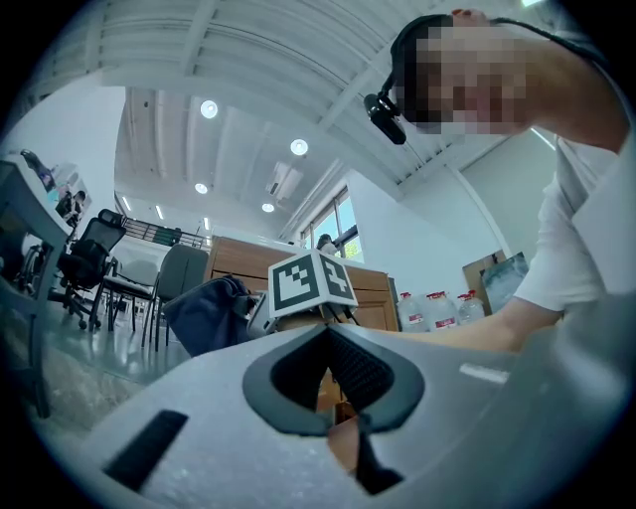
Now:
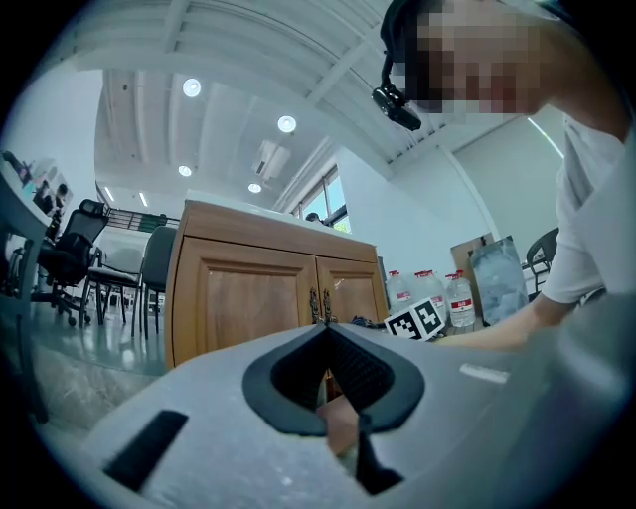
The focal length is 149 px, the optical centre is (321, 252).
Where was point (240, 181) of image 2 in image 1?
[254, 201]
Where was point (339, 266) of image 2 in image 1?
hidden
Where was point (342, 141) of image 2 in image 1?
[352, 164]
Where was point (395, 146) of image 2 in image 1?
[403, 167]
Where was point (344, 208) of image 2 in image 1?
[355, 228]
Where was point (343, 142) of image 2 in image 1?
[353, 165]
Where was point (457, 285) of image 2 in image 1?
[470, 306]
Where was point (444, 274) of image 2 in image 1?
[457, 295]
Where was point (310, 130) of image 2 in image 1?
[321, 153]
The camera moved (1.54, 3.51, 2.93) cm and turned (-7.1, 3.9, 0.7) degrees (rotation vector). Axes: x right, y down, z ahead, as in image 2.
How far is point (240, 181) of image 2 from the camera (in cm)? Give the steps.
Same point in image 1: (254, 201)
Lens distortion: too large to triangulate
Depth by eye ≈ 608.6 cm
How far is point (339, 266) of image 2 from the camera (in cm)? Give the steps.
Same point in image 1: hidden, so can't triangulate
Depth by eye ≈ 39.9 cm
